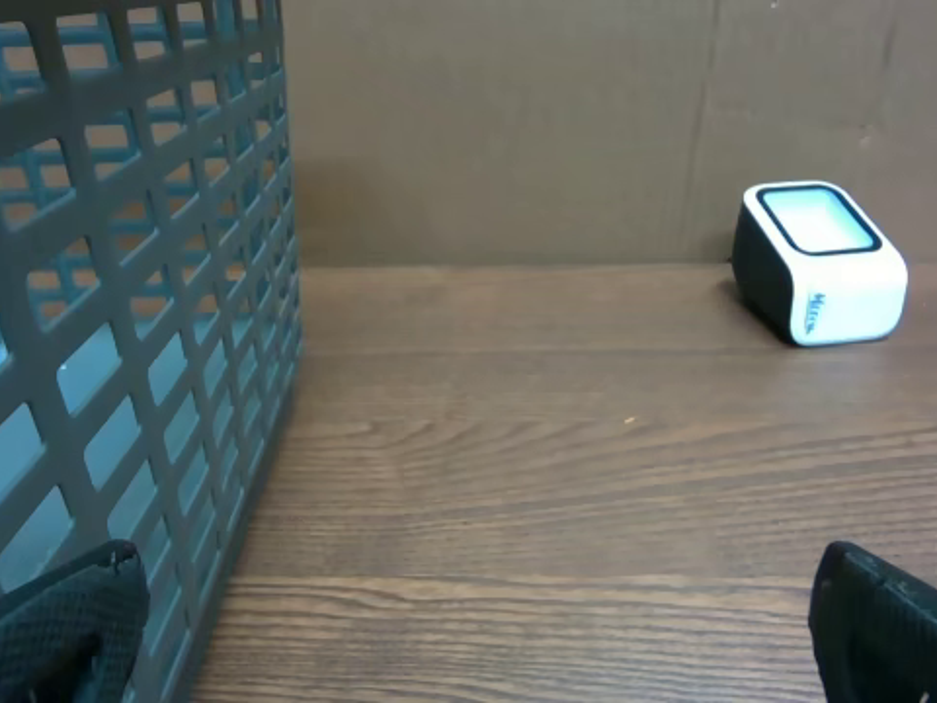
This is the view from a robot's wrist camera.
- In which direction and by how much should the end effector translate sideways to align with the basket at 73,321, in cm? A rough figure will do. Say it as you would aloud.
- Nine centimetres to the left
- would 10 centimetres of forward travel leave the gripper short of the basket at 73,321
Write 1 for yes and 0 for no.
- 0
